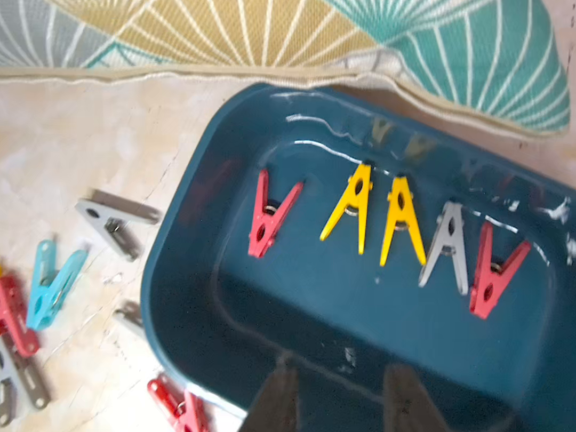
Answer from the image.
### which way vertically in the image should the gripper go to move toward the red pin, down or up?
Down

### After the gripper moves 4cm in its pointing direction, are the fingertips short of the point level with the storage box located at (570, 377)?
Yep

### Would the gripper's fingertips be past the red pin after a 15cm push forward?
Yep

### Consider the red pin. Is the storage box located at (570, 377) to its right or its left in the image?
Right

